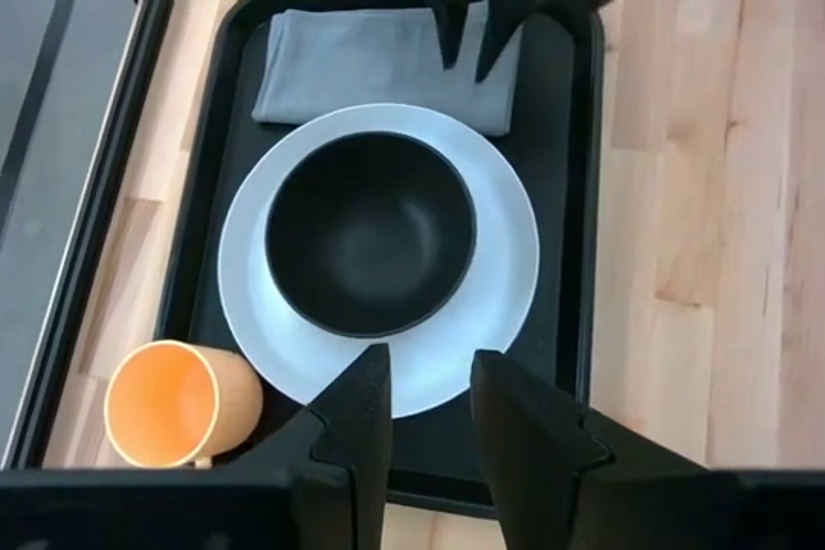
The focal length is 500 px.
Question: Is the orange cup seen at (171, 405) beyond where the jaws end up after a 4.6 inches advance along their pointing direction?
Answer: Yes

Question: lateral/vertical alignment correction for the orange cup seen at (171, 405)
(in inches) Round it. Leave out the unit. Count right and down as positive.
Answer: -7, 7

